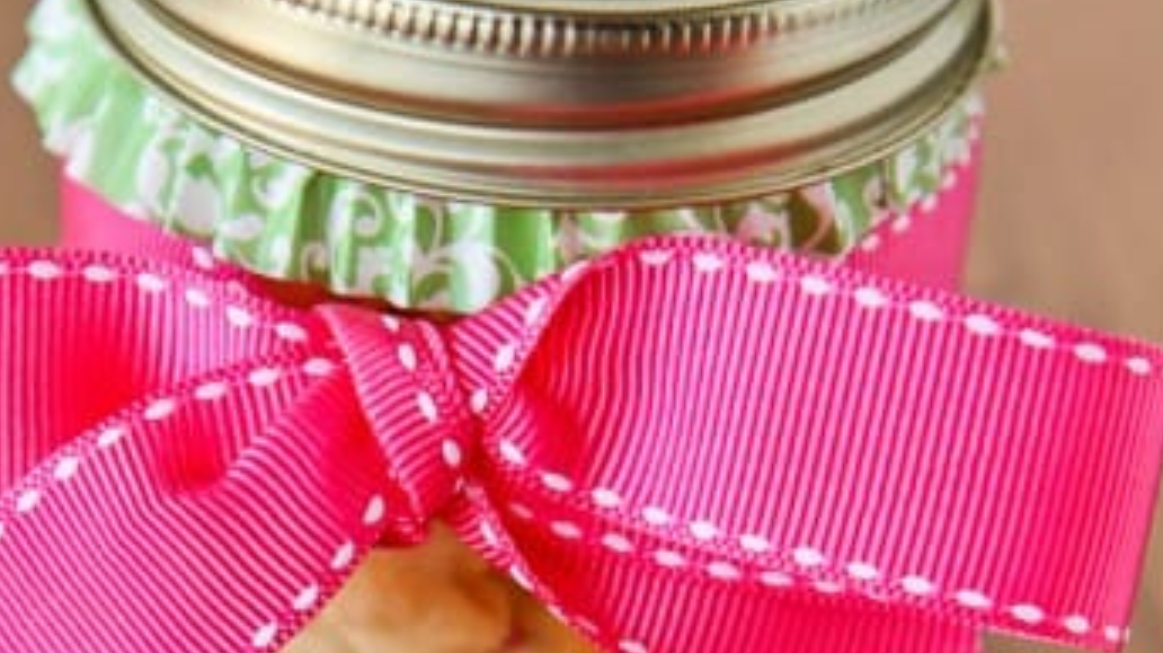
Going straight from the pale yellow cookie near (x=420, y=607) to the pink bow near (x=505, y=421) covers 22 millimeters.
The 3D distance between pixel (x=884, y=1) and the mason jar near (x=454, y=143) comes to 38 millimeters.
In this image, the depth of the pink bow is roughly 339 millimeters.
The distance separating pixel (x=863, y=120) and pixel (x=1117, y=387) is roughly 31 millimeters.
Looking through the camera, the pale yellow cookie near (x=420, y=607) is about 353 millimeters away.
